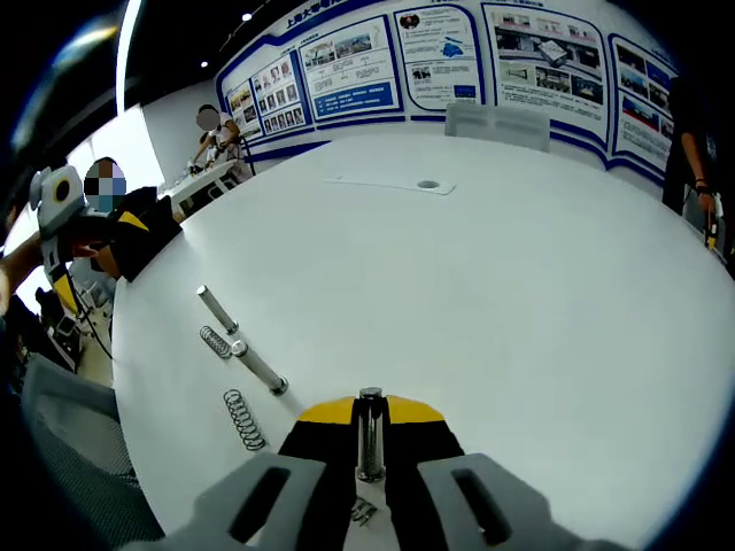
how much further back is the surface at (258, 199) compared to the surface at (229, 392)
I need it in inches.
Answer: 14 inches
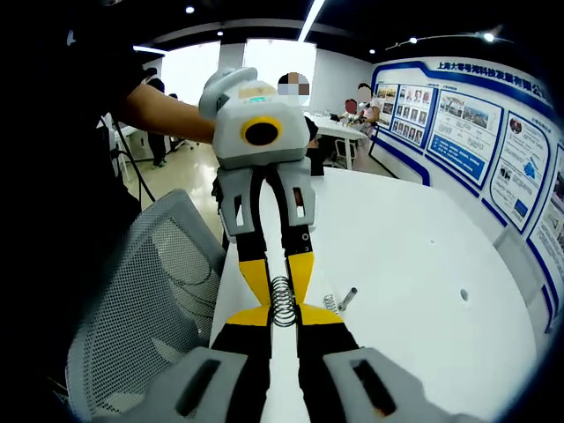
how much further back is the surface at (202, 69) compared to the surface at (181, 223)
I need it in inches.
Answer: 113 inches
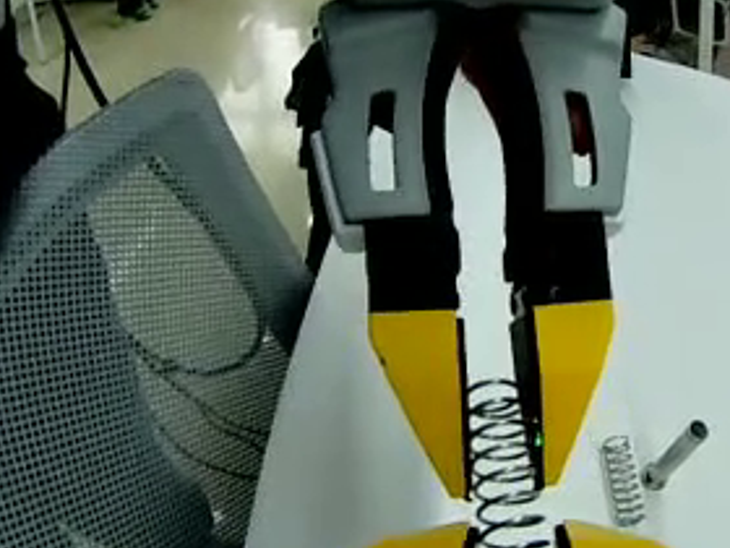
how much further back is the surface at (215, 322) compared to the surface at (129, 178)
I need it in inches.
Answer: 2 inches
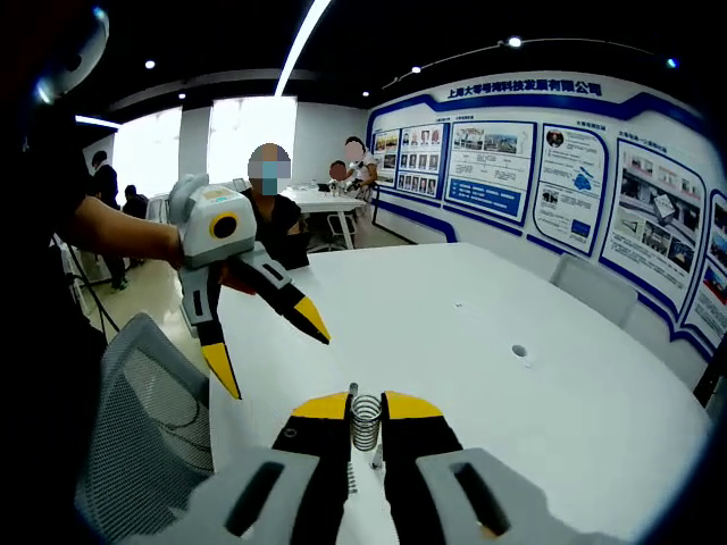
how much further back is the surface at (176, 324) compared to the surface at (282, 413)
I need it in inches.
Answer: 47 inches
